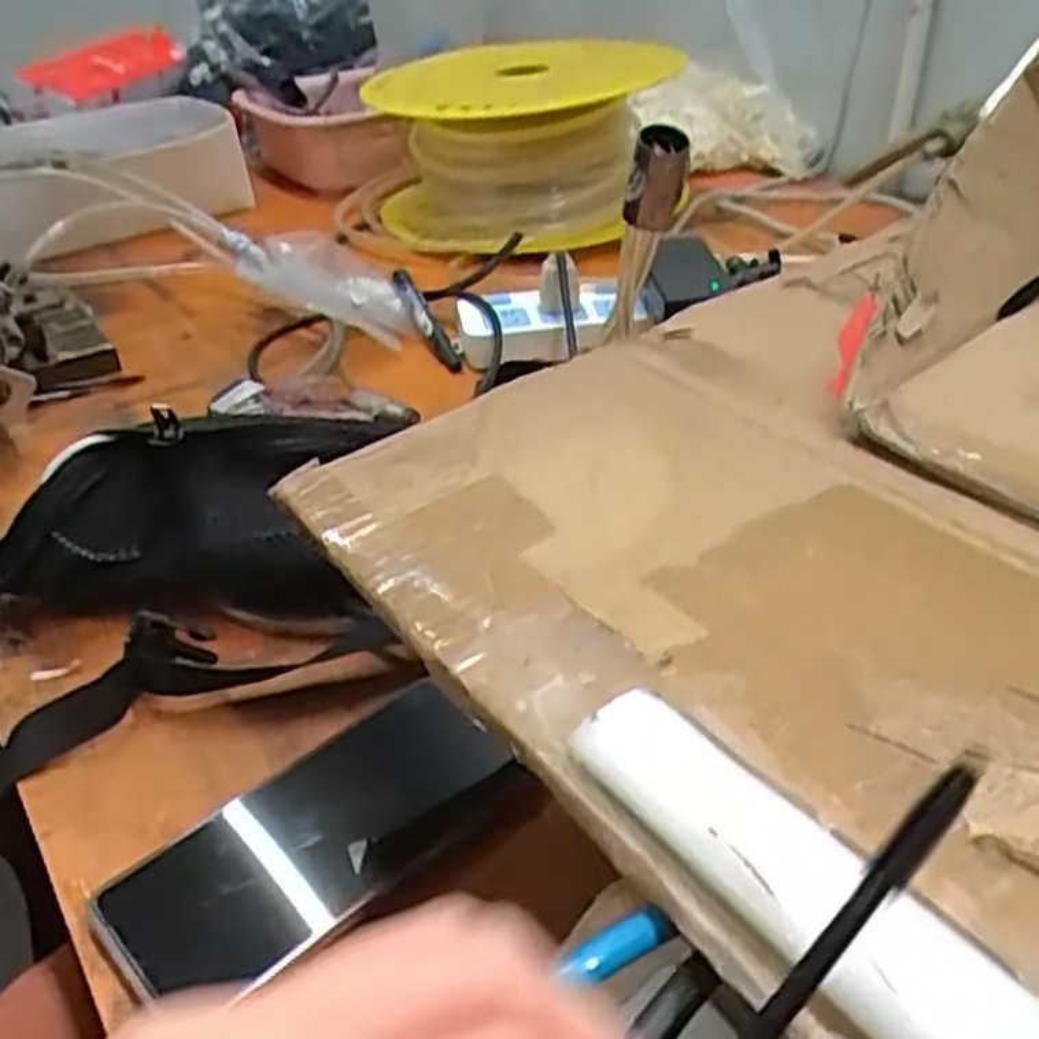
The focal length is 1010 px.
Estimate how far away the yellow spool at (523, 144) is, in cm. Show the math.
Edge pixels: (359, 90), (682, 69)
Actual size ≈ 29.6 cm
Apparent size = √((682 - 359)² + (90 - 69)²) = 324 px
Distance = focal length × actual size / apparent size = 1010 × 29.6 / 324 = 92.3 cm
